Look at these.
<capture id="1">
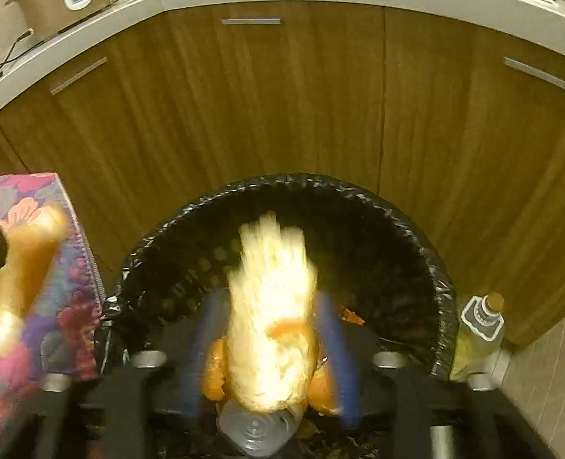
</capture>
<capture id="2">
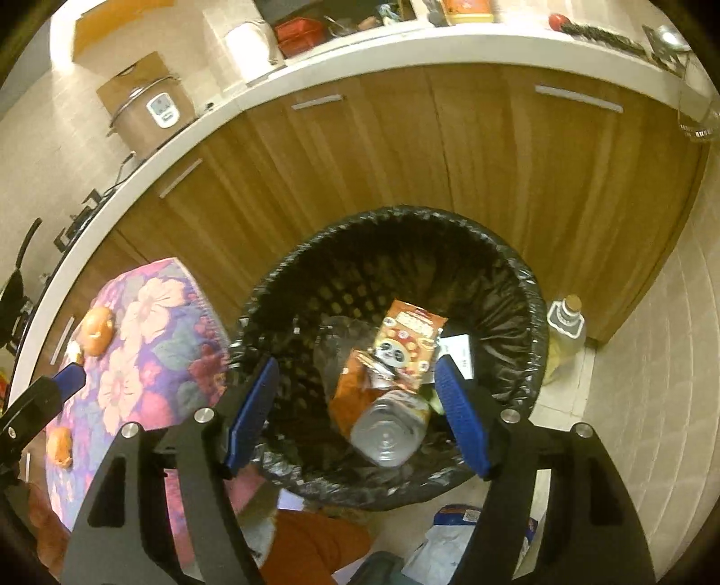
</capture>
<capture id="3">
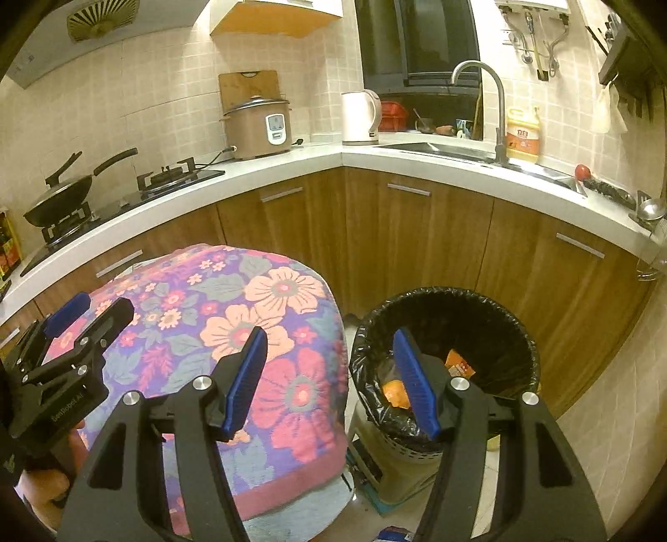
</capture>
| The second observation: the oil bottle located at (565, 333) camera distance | 0.472 m |
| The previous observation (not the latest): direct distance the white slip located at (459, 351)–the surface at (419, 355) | 0.050 m |
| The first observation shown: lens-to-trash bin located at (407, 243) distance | 0.242 m |
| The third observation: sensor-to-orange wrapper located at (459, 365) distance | 0.375 m |
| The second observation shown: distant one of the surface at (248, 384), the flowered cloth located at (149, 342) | the flowered cloth located at (149, 342) |
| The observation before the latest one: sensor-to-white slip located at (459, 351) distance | 0.308 m |
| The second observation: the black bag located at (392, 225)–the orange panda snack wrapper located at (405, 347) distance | 0.140 m |
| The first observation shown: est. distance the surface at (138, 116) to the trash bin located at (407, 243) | 0.696 m |
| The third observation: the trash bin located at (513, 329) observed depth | 0.325 m |
